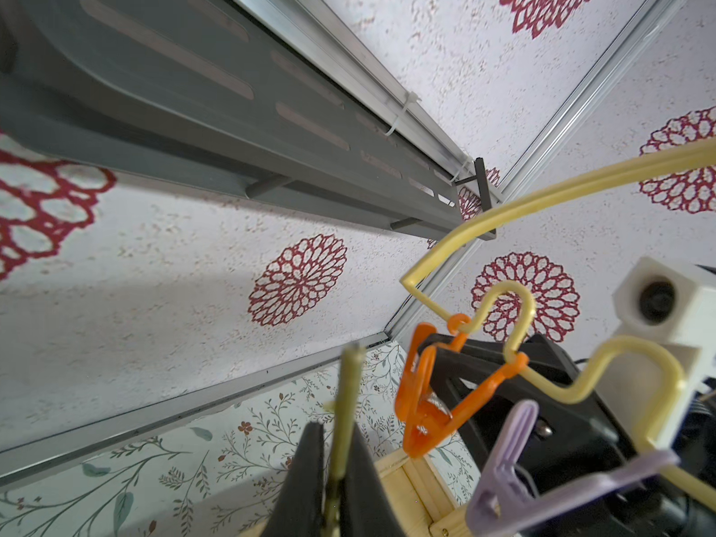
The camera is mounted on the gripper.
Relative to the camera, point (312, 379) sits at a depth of 529 millimeters.
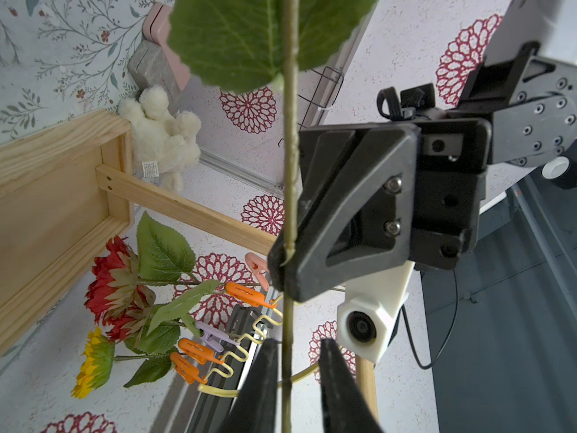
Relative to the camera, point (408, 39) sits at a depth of 508 millimeters.
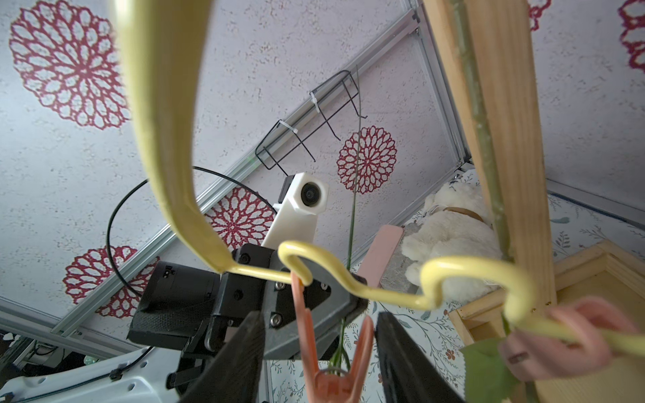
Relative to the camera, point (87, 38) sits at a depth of 351 millimeters.
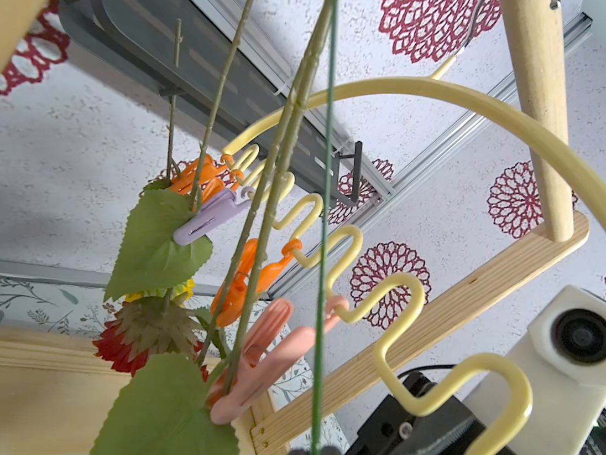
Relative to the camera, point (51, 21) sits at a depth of 368 millimeters.
